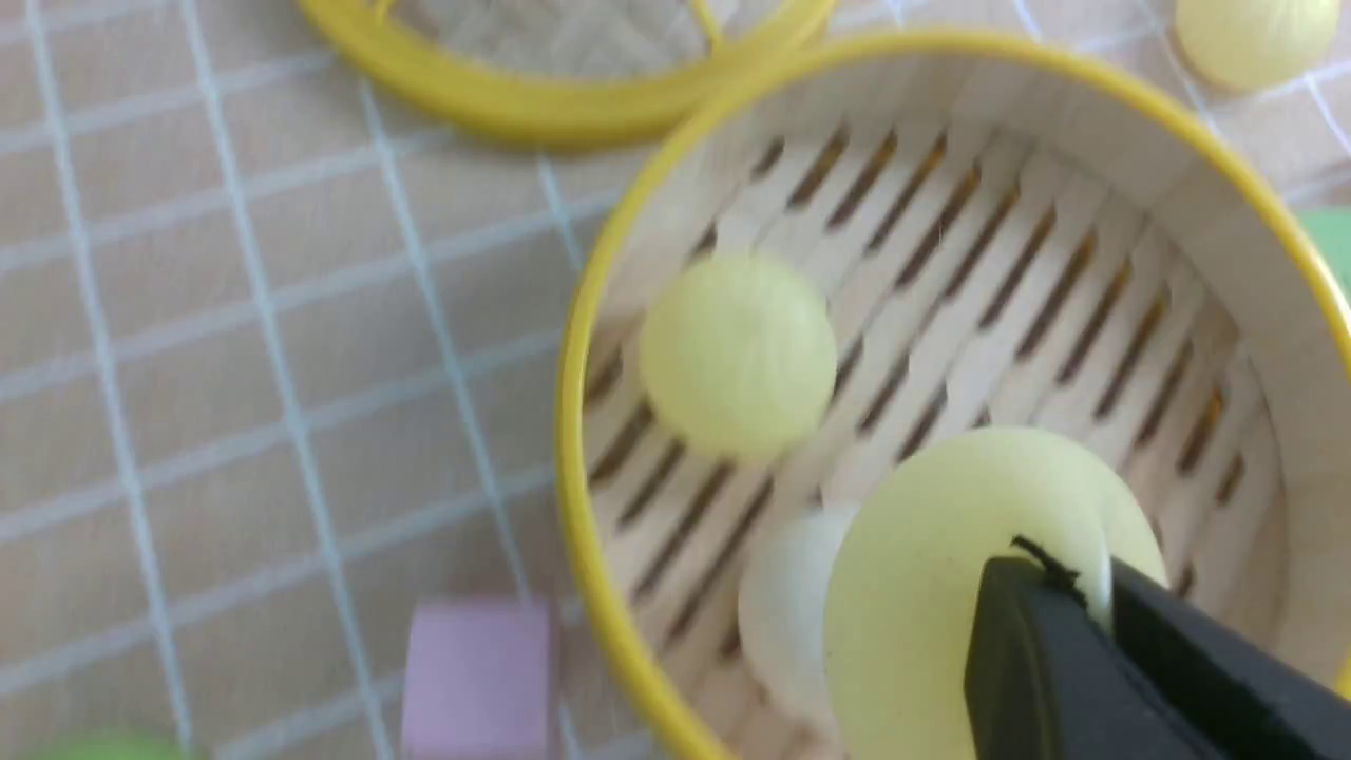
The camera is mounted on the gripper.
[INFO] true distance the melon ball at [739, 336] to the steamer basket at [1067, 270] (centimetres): 12.8
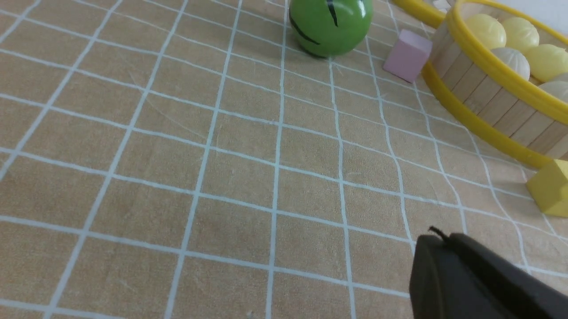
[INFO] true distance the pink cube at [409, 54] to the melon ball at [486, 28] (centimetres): 10.7
